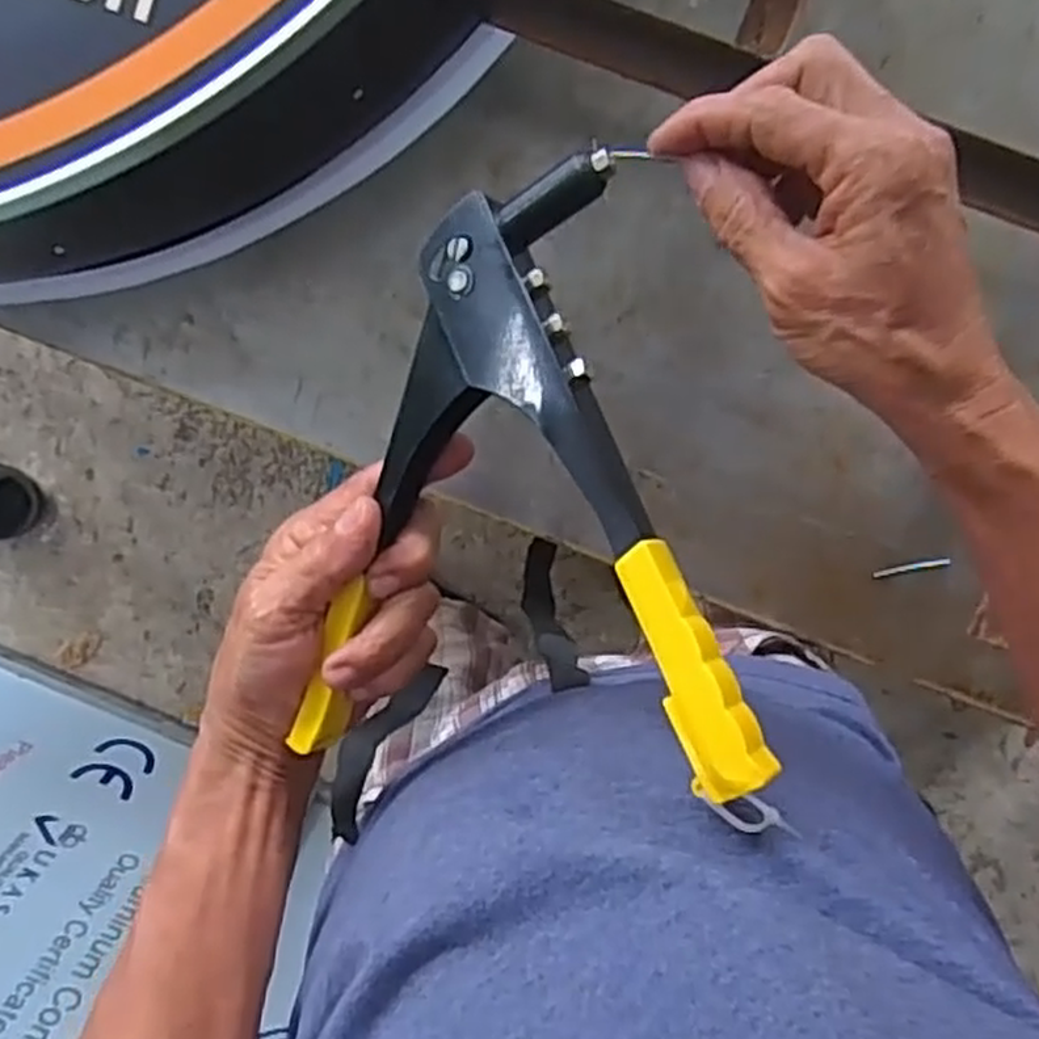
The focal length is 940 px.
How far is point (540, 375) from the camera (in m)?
0.336
